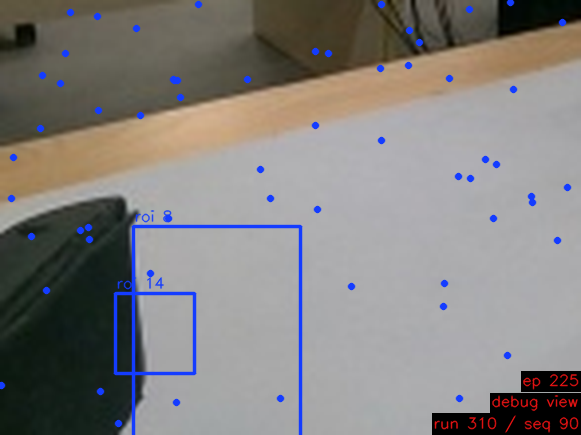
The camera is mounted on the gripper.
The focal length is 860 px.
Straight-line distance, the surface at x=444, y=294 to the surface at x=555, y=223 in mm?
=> 83
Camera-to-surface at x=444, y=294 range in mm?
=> 358
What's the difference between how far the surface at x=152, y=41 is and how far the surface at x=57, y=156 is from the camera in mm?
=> 1691
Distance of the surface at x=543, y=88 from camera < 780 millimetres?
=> Yes
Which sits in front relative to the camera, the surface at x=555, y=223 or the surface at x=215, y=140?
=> surface at x=555, y=223
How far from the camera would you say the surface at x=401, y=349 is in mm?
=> 331
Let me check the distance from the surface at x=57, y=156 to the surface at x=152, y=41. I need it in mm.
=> 1751
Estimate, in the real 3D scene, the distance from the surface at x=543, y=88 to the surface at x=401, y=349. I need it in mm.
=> 271
